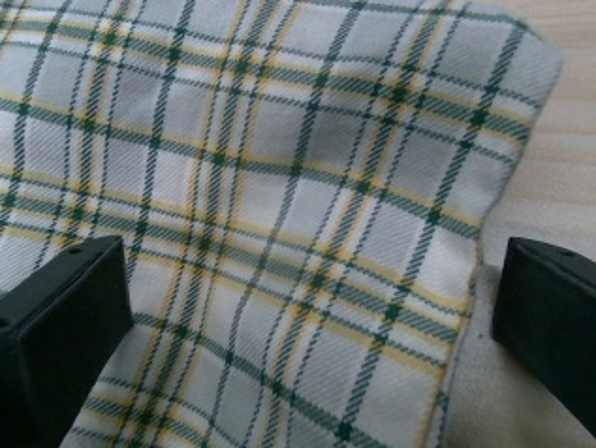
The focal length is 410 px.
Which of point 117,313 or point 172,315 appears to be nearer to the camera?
point 117,313

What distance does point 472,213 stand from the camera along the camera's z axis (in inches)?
3.20

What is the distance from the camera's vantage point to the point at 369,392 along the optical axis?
71 millimetres

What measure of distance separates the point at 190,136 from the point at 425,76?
0.053 metres

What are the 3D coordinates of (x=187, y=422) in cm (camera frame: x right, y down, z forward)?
(-2.6, 4.6, 9.4)

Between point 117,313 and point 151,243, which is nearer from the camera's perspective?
point 117,313

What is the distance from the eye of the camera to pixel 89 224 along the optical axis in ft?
0.321

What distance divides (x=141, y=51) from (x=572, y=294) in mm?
100

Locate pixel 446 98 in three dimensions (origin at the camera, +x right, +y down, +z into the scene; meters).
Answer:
(0.029, -0.025, 0.082)

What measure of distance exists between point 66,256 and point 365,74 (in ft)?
0.226

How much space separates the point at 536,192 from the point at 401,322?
0.063 m

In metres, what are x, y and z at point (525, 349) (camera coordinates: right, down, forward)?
(0.044, 0.024, 0.081)

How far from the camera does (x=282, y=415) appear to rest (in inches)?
3.09

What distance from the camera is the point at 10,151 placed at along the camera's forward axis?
0.093 metres

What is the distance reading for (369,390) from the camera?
7.2 cm

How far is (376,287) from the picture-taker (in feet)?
0.267

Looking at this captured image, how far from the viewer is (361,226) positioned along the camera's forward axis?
87 mm

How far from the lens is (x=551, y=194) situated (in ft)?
0.365

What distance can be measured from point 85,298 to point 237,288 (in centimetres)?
3.5

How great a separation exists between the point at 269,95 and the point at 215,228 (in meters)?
0.034

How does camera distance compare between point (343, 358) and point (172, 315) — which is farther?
point (172, 315)
